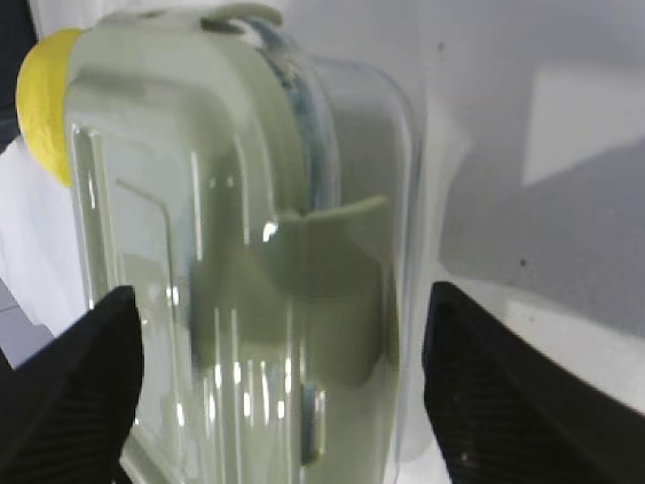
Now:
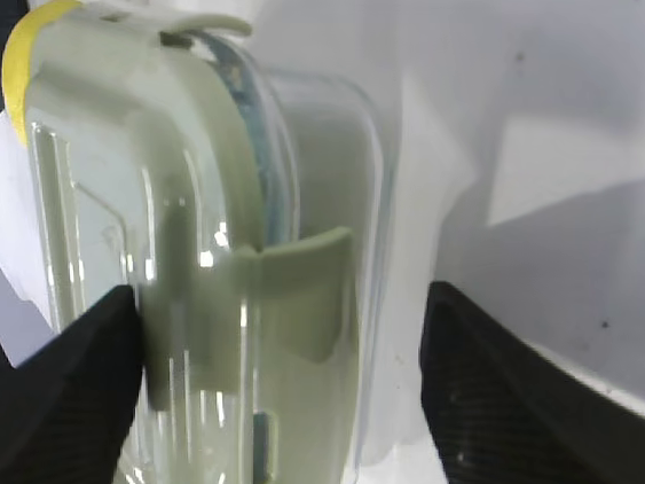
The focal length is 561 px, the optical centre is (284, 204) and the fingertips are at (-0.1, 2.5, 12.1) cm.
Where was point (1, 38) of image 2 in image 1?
[13, 70]
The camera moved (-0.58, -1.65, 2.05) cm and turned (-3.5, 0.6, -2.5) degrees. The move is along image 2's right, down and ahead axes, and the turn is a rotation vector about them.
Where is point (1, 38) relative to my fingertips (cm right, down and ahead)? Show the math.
In image 1: (13, 70)
Lens distortion: small
Without the rotation = (13, 70) rotated by (3.5, -0.6, 2.5) degrees = (8, 20)
Shift in y = 20 - 38 = -18 px
Pixels from centre = 20 - 204 = -184 px
Depth = (focal length × move down - pixels from centre × move ahead) / shift = (561 × (-1.65) - (-184) × 2.05) / (-18) = (-925.65 - (-377.2)) / (-18) = -548.45 / (-18) = 30.5 cm
Right of the camera ≈ -15.2 cm
Down from the camera ≈ -8.9 cm
Offset = (right, down, depth) - fingertips = (-15.2, -8.9, 30.5) - (-0.1, 2.5, 12.1) = (-15.1, -11.4, 18.4) cm
Between the fingers? no
